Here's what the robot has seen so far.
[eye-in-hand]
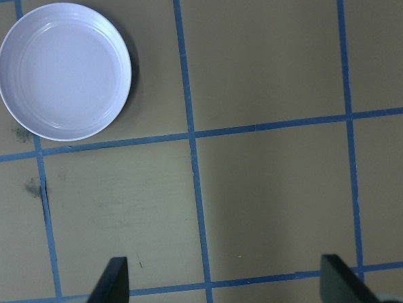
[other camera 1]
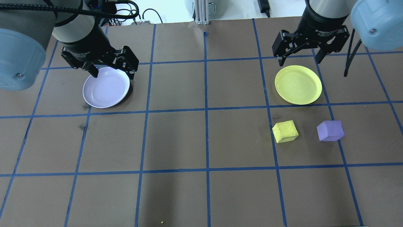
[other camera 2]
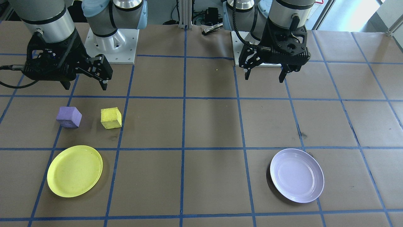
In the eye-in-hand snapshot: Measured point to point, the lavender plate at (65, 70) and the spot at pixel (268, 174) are 34.7 centimeters apart.
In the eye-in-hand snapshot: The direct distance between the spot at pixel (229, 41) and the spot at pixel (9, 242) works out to 46.5 centimeters.
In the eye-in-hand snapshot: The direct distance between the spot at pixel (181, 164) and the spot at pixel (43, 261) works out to 26.9 centimeters.
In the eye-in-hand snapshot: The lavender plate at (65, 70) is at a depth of 47.3 centimeters.
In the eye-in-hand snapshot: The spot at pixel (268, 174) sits 48.4 centimeters from the camera.
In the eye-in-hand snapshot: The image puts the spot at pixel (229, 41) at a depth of 46.9 centimeters.
